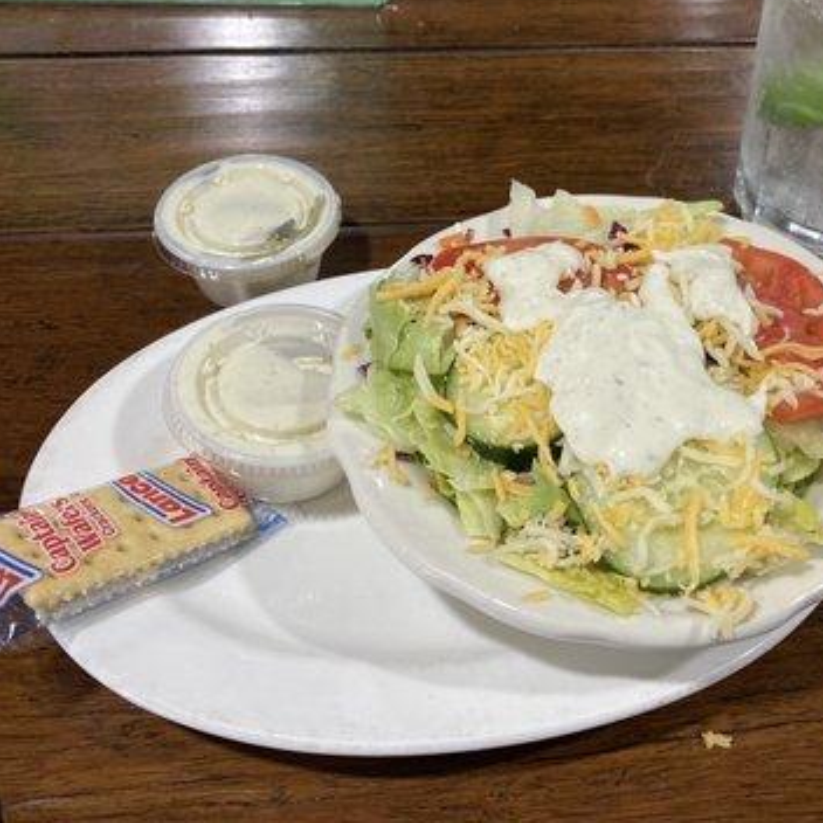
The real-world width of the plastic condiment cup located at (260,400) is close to 6 cm.
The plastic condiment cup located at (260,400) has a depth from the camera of 63 cm.
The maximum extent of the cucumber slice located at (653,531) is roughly 6 cm.
